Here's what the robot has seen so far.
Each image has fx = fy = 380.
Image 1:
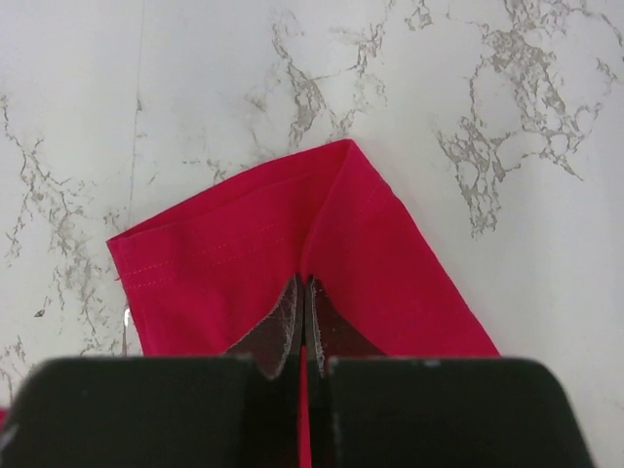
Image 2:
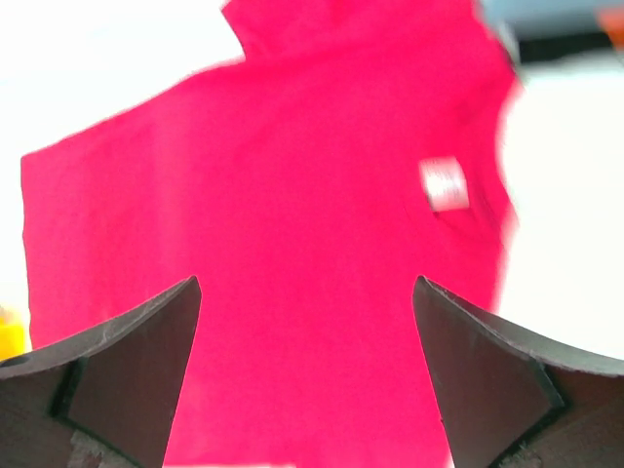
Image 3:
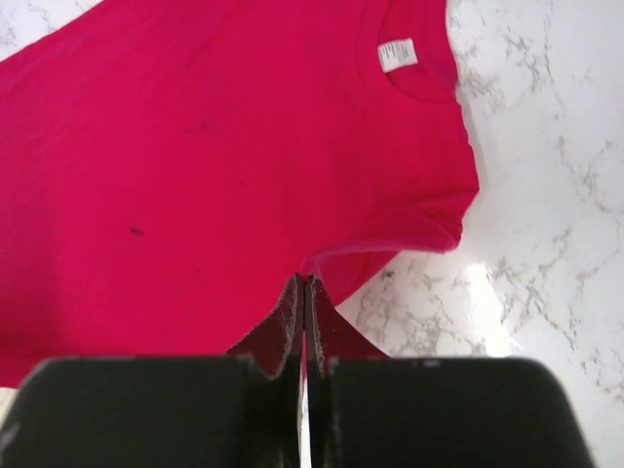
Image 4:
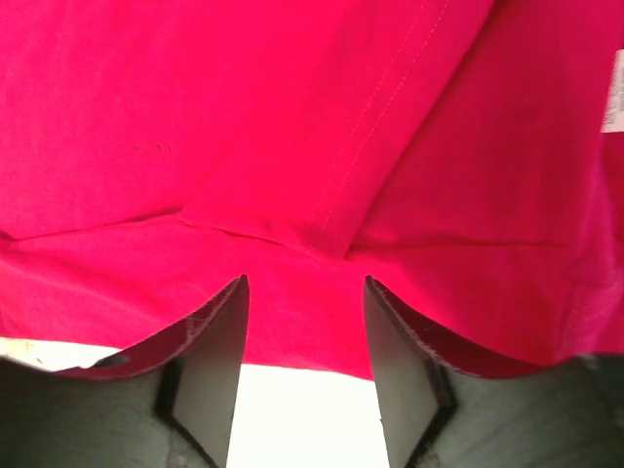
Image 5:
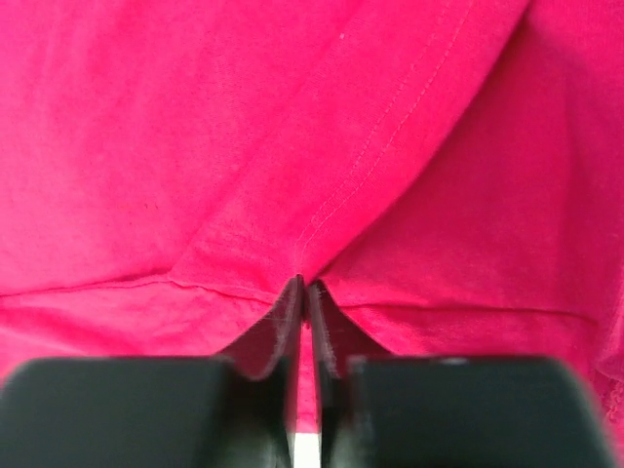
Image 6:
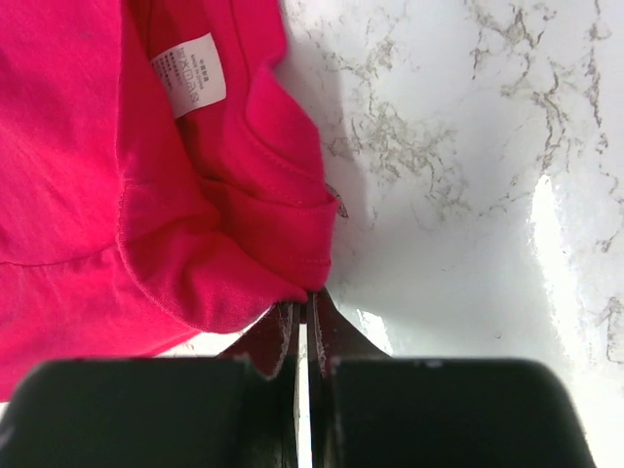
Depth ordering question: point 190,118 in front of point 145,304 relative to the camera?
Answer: yes
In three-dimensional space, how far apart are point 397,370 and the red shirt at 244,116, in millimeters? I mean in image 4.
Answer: Around 137 mm, point to point.
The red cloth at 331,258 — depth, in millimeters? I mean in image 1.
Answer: It's 153 mm away.
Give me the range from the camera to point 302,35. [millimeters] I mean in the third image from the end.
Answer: Roughly 155 mm from the viewpoint.
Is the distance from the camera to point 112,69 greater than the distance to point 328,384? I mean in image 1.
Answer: yes
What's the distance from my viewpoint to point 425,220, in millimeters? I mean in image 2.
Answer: 308 mm.
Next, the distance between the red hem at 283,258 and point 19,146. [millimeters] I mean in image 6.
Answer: I get 145 mm.
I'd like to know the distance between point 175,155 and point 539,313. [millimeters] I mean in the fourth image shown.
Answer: Straight line: 190 mm.
